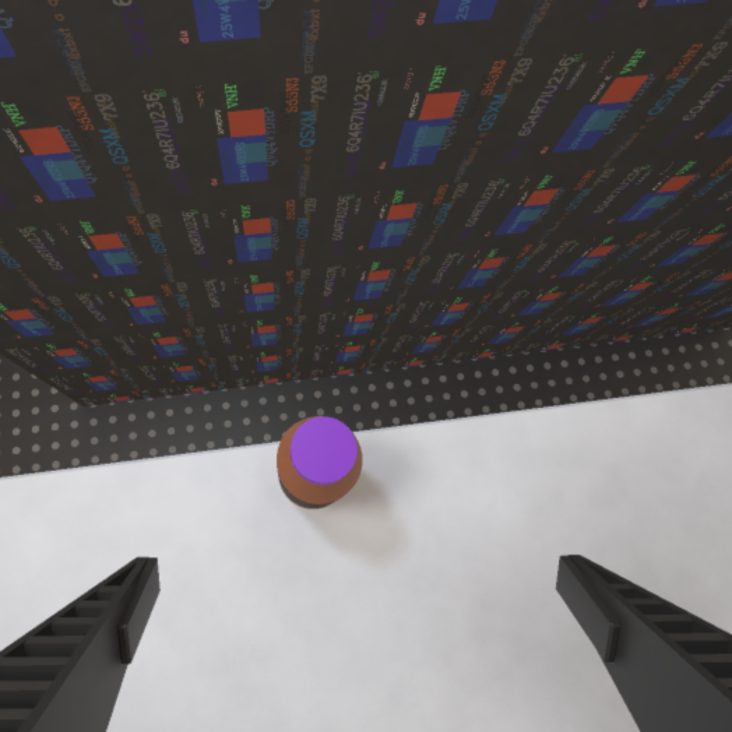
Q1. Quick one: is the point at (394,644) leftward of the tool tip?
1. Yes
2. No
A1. 2. No

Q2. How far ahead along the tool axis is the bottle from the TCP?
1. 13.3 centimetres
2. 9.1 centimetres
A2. 1. 13.3 centimetres

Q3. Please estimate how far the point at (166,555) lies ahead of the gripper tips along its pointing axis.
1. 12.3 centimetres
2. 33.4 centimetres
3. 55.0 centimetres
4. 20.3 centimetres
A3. 4. 20.3 centimetres

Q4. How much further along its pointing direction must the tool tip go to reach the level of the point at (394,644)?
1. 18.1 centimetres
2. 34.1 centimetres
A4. 1. 18.1 centimetres

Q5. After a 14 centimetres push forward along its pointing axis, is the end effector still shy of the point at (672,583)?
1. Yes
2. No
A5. 1. Yes

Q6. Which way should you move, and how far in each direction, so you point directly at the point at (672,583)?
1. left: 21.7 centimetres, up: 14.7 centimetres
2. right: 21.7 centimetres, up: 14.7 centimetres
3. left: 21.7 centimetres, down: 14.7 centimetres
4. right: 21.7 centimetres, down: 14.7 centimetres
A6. 4. right: 21.7 centimetres, down: 14.7 centimetres

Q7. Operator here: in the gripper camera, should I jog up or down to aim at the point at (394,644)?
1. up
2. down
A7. 2. down

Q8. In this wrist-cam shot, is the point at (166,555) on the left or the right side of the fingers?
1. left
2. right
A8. 1. left

